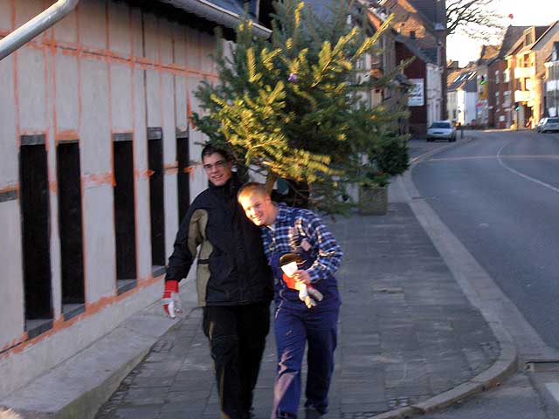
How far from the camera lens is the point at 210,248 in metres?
5.73

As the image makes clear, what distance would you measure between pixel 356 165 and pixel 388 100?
0.46 metres

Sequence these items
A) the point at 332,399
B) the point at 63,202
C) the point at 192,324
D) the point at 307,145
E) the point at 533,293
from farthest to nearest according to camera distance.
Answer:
the point at 533,293 → the point at 192,324 → the point at 63,202 → the point at 332,399 → the point at 307,145

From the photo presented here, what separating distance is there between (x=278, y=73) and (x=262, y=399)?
2.29 metres

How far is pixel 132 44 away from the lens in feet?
30.9

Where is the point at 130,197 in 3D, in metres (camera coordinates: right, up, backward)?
(-1.38, 0.11, -9.55)

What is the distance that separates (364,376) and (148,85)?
4066 mm

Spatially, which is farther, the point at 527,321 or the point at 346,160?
the point at 527,321

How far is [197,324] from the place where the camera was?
9.36m

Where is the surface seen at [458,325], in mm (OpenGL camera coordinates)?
(1563, -1008, -8977)

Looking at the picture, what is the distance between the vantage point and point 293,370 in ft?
18.4

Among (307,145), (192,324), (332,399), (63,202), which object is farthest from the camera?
(192,324)

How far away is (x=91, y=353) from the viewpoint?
775 cm

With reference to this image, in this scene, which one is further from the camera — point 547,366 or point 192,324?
point 192,324

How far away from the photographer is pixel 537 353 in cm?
812

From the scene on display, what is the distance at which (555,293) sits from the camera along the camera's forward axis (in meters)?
11.1

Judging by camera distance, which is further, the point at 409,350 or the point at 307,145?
the point at 409,350

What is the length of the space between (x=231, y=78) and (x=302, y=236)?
1.00 metres

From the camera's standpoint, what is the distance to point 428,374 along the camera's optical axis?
7.21m

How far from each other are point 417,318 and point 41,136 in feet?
13.1

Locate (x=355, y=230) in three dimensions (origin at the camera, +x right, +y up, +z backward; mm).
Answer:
(1314, -372, -17938)

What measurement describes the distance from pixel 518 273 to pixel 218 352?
25.2 feet

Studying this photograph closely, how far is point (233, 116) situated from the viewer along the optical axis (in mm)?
5590
